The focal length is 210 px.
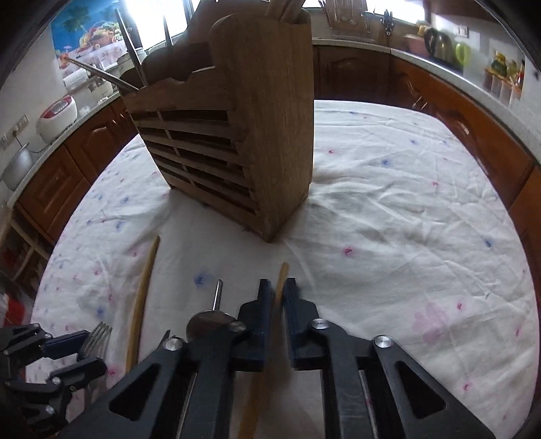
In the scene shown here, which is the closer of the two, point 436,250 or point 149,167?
point 436,250

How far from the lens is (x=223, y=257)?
5.74 inches

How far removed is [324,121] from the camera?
0.25 m

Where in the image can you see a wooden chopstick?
(282, 274)

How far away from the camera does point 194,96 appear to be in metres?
0.08

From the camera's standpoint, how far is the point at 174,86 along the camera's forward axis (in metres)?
0.08

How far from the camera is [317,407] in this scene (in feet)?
0.27

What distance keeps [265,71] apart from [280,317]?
0.13 meters

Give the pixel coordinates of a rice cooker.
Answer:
[56,118]

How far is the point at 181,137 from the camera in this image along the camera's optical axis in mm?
117

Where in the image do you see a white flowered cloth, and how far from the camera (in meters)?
[405,220], 0.143 meters

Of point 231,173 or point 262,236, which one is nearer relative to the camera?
point 231,173

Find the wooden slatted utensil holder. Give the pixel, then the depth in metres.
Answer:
(236,135), 0.086 metres

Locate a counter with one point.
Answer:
[496, 106]

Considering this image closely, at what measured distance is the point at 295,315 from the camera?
0.09 metres

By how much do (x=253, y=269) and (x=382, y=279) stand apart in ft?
0.28

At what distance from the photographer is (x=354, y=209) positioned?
0.511 feet

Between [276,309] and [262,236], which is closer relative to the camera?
[276,309]

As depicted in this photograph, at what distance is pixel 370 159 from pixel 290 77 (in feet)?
0.46

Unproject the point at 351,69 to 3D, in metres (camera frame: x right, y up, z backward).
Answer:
(0.380, 0.805, -0.745)

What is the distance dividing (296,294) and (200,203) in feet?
0.41

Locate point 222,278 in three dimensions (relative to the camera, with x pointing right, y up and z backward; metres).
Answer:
(-0.035, -0.032, -0.136)
